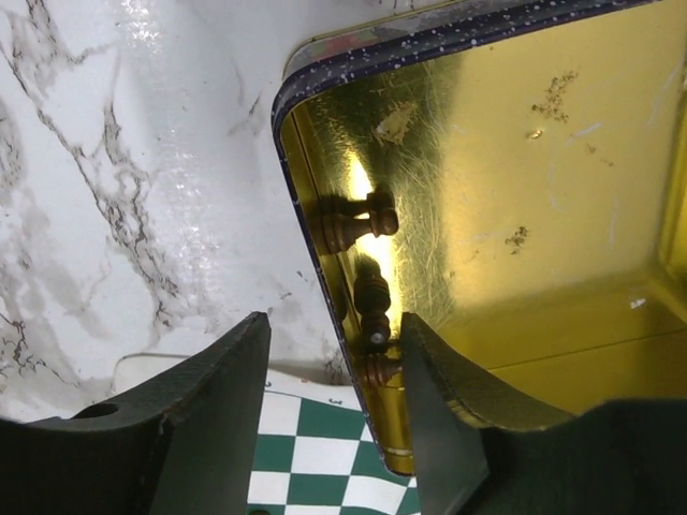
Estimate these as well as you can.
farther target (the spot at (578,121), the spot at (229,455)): spot at (578,121)
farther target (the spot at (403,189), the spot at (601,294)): spot at (601,294)
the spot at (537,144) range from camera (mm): 170
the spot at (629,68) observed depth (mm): 156
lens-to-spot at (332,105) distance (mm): 160
